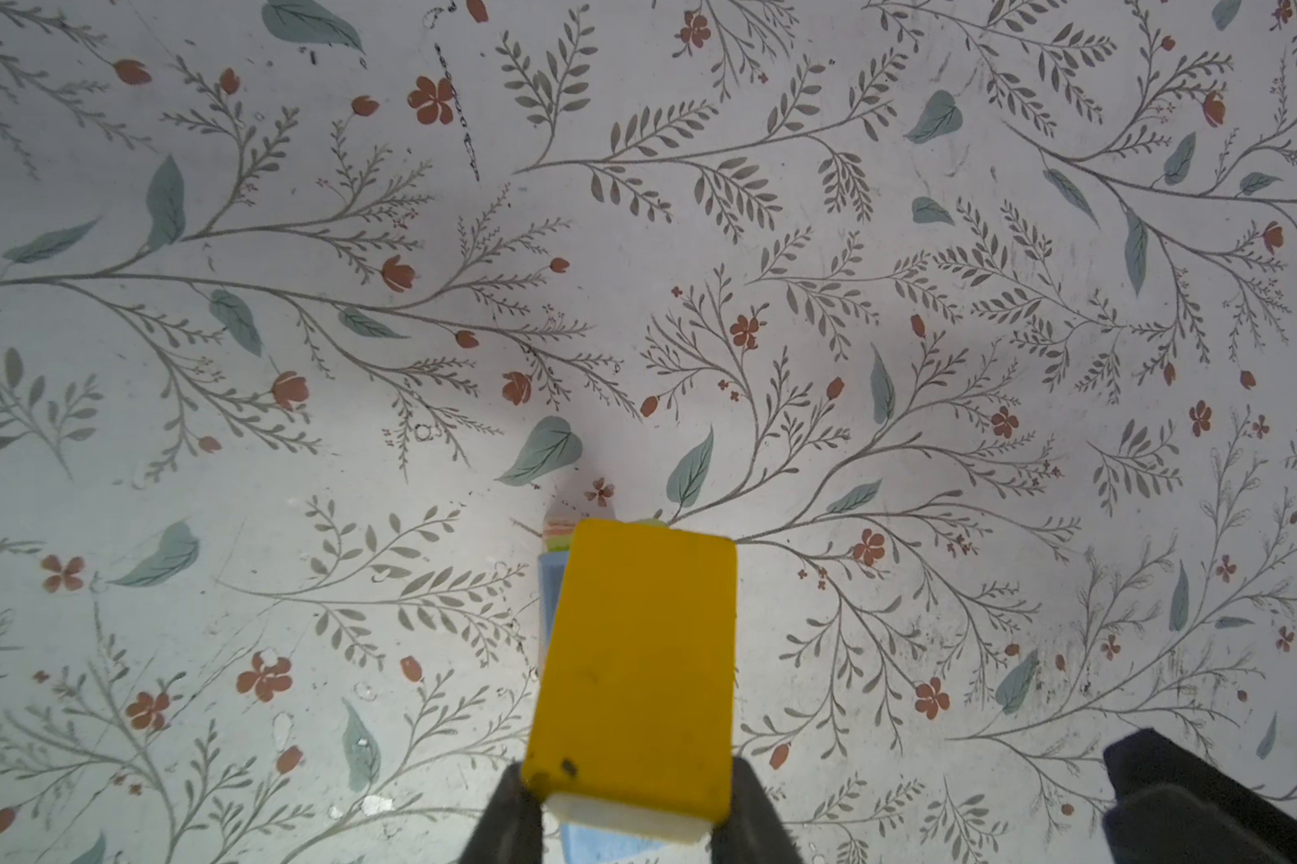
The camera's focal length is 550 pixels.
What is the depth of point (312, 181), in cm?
19.3
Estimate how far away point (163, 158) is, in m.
0.183
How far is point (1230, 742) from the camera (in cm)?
30.6
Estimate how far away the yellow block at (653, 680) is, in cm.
8.4
